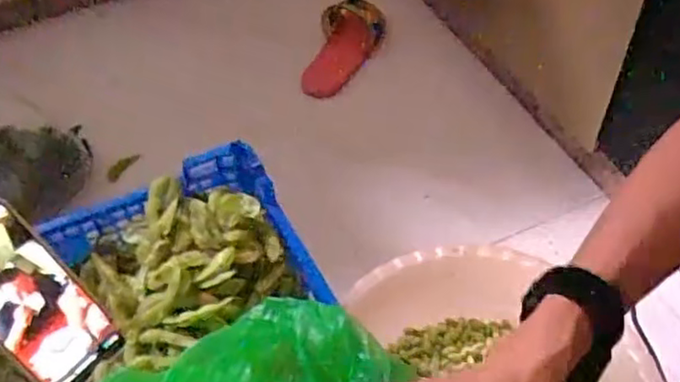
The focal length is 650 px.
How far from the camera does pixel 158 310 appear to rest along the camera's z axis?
52.8 cm

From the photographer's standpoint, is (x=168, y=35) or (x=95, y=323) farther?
(x=168, y=35)

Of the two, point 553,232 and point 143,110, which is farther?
point 143,110

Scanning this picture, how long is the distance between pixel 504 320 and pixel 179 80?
0.591 meters

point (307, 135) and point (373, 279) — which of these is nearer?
point (373, 279)

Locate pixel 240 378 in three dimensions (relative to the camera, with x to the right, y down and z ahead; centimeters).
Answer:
(-7.1, 13.3, 46.6)

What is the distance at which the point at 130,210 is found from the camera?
586 mm

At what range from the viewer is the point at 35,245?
0.533 m

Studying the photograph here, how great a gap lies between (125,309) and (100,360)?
4.5cm

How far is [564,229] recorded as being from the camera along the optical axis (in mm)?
857

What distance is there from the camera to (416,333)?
73.5 centimetres

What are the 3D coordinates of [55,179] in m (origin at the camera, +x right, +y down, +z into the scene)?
(-0.397, -0.017, 0.905)

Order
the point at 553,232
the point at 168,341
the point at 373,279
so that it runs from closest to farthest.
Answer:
the point at 168,341, the point at 373,279, the point at 553,232

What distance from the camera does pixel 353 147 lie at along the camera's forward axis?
3.170ft

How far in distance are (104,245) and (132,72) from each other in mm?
492

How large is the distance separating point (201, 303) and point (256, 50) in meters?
0.584

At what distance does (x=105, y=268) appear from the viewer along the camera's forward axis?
56.1cm

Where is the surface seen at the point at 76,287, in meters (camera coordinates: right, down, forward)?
(-0.221, 0.080, 0.546)

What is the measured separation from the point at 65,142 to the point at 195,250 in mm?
458

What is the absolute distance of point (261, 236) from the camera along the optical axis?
548 mm

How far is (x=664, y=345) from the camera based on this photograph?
77.4 centimetres

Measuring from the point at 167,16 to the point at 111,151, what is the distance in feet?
0.835

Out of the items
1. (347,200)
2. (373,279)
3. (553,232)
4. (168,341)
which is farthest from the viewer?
(347,200)
